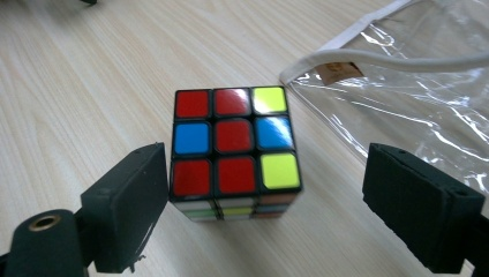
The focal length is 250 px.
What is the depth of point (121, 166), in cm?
7.5
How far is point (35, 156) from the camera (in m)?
0.168
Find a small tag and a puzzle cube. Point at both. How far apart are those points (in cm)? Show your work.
Small tag: at (335, 72), depth ≈ 17.8 cm
Puzzle cube: at (234, 174), depth ≈ 10.6 cm
Gap across the image ≈ 9.3 cm
Depth gap = 17.8 − 10.6 = 7.2 cm
Distance = √(gap across the image² + depth gap²) = √(9.3² + 7.2²) = 11.8 cm
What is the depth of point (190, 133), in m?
0.114
